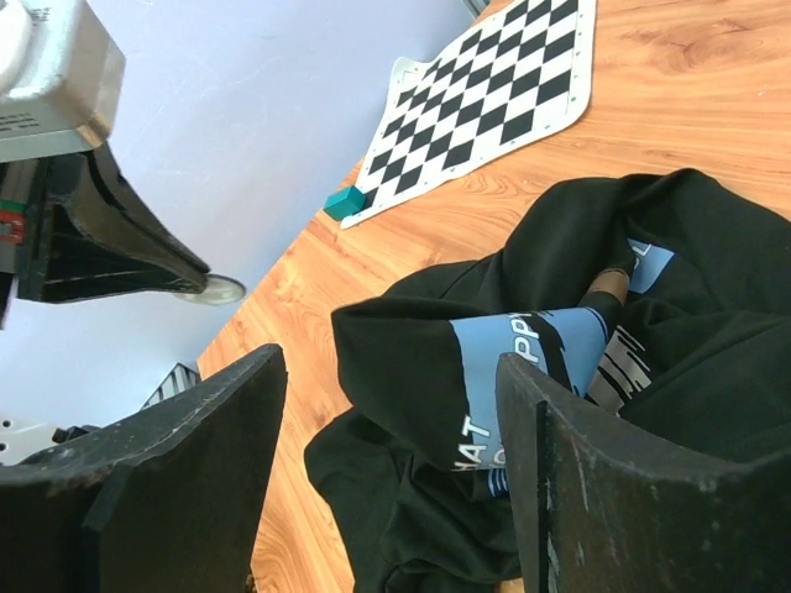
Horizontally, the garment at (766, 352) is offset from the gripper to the right.
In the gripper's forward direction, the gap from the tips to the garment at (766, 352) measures 3.9 centimeters.
